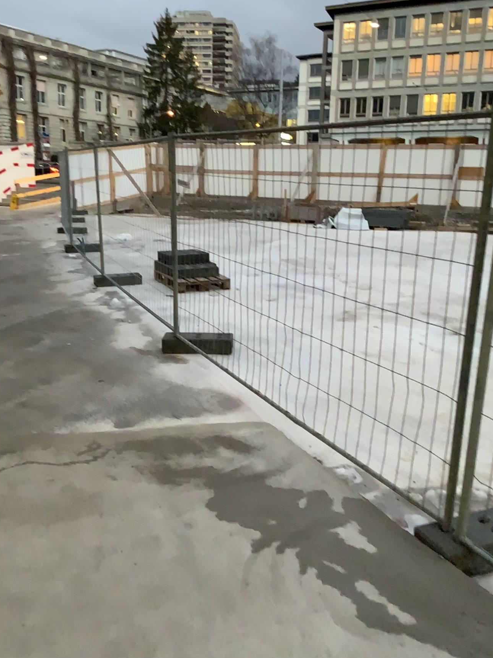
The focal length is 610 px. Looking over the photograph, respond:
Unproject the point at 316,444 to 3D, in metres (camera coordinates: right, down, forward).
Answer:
(0.43, 0.72, 3.79)

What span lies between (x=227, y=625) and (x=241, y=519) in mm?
757

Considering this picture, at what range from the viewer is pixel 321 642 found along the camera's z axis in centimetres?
213

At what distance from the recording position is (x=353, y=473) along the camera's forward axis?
348 centimetres

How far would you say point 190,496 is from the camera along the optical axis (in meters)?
3.16

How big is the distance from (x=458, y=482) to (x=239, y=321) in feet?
7.43

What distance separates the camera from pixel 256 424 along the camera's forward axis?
4.10 meters

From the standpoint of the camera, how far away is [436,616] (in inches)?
89.2

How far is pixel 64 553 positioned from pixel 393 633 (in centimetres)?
139

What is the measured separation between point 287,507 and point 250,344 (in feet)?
5.22

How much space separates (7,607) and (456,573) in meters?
1.77

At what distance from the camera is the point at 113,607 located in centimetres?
229

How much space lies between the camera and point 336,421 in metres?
3.59

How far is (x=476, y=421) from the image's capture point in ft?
8.47

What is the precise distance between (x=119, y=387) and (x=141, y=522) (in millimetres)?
1976

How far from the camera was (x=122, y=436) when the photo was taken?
12.8 feet

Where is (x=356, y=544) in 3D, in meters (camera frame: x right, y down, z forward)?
(0.49, 0.96, 2.73)

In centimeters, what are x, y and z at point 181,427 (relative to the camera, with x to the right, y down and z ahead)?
(-43, 66, 405)
